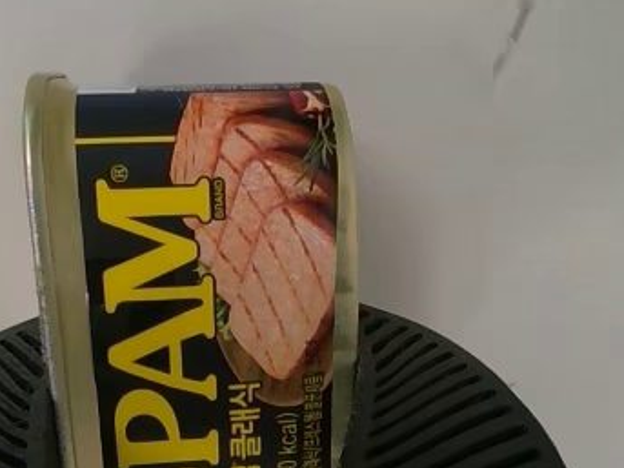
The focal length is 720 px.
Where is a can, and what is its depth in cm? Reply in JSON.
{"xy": [193, 212], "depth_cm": 9.9}
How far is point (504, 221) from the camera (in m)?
0.185
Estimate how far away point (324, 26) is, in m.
0.165
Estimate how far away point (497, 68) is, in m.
0.173
